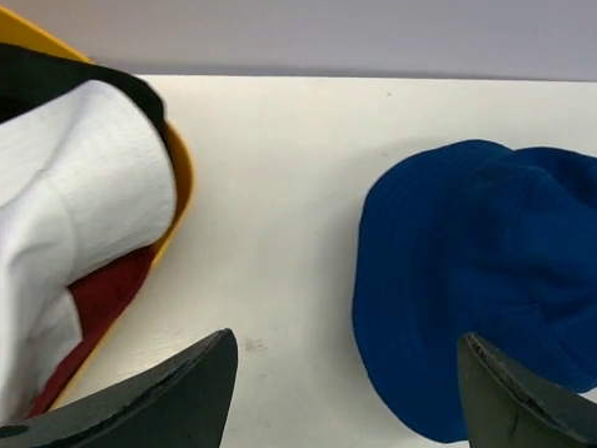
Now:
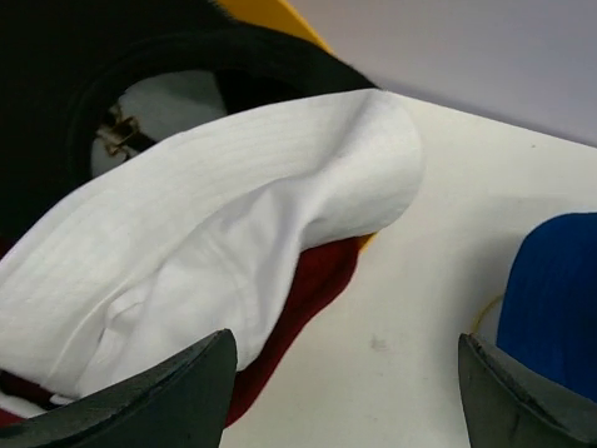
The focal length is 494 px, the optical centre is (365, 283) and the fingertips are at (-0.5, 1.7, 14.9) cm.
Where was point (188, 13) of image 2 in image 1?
out of view
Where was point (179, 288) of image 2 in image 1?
out of view
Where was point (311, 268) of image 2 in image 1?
[99, 296]
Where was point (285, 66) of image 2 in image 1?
out of view
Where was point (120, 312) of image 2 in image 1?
out of view
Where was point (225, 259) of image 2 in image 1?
out of view
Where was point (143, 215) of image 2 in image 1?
out of view
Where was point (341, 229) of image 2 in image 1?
[95, 247]
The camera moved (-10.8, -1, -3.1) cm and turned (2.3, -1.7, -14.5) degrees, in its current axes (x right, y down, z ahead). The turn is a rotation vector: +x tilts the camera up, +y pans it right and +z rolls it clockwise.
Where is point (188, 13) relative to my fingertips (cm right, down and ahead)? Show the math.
Same point in image 1: out of view, so can't triangulate
Depth ~ 27.1 cm
Right of the camera ~ -9.8 cm
Down from the camera ~ -15.0 cm
From the fingertips = (right, down, depth) - fingertips = (-9.8, -15.0, 27.1) - (-0.5, 1.7, 14.9) = (-9.3, -16.7, 12.2) cm
Would the fingertips close on that exact spot? no
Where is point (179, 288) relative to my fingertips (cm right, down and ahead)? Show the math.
Same point in image 1: out of view, so can't triangulate
Depth ~ 25.3 cm
Right of the camera = (x - centre x) * depth / focal length = (179 - 365) * 25.3 / 494 = -9.5 cm
Down from the camera = (y - centre y) * depth / focal length = (288 - 283) * 25.3 / 494 = 0.3 cm
From the fingertips = (right, down, depth) - fingertips = (-9.5, 0.3, 25.3) - (-0.5, 1.7, 14.9) = (-9.0, -1.4, 10.4) cm
Would the fingertips close on that exact spot? no
